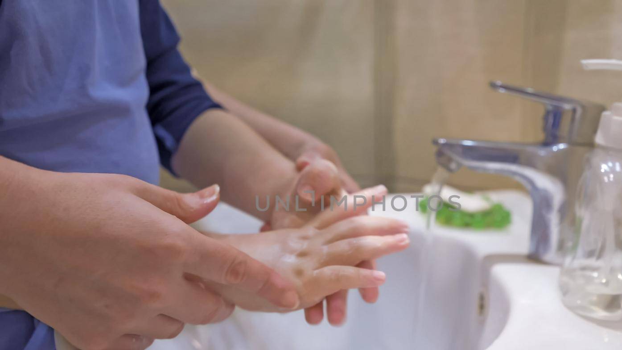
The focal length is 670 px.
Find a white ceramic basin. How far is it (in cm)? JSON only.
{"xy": [326, 347], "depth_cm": 50.7}
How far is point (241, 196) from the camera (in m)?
0.501
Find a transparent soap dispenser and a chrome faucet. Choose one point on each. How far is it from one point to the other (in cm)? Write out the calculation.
Transparent soap dispenser: pixel (606, 203), depth: about 41.2 cm
Chrome faucet: pixel (538, 165), depth: about 45.1 cm
Offset in the image plane: about 4.1 cm
Depth offset = 45.1 - 41.2 = 3.9 cm
Distance = sqrt(offset in the image plane^2 + depth offset^2) = sqrt(4.1^2 + 3.9^2) = 5.7 cm
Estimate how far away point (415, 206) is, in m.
0.581
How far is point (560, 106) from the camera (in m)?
0.447
